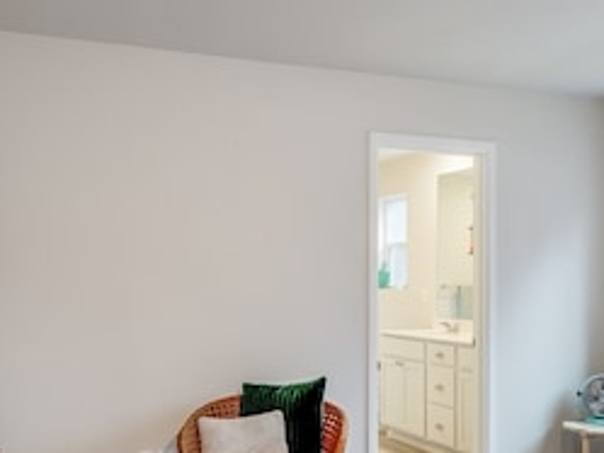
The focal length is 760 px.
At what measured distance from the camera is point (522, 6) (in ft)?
10.5

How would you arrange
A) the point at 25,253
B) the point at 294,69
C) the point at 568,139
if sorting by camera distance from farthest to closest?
the point at 568,139 > the point at 294,69 > the point at 25,253

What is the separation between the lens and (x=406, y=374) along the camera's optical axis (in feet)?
18.8

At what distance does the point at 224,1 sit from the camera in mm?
3097

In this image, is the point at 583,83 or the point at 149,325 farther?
the point at 583,83

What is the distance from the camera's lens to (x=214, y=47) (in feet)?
12.1

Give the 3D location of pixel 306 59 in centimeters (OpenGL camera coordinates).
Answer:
(2, 84, -390)

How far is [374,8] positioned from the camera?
320cm

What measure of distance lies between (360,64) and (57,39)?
1.52 meters

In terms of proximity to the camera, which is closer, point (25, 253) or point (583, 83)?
point (25, 253)

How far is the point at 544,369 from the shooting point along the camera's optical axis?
4595 mm

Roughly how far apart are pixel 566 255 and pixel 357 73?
5.68 feet

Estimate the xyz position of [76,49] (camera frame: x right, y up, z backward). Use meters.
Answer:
(-1.06, 0.82, -3.54)

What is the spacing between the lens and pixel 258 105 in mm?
3915

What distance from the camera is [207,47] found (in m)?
3.68

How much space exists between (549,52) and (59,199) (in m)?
2.46

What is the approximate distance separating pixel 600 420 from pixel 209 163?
2696mm

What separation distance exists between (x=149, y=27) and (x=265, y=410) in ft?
5.94

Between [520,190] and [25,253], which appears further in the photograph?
[520,190]

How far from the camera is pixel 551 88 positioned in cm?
458

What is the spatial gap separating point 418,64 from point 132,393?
2.21 metres

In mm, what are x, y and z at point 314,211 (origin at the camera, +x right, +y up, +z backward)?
(56, 69, -4000)

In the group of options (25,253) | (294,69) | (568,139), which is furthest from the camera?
(568,139)
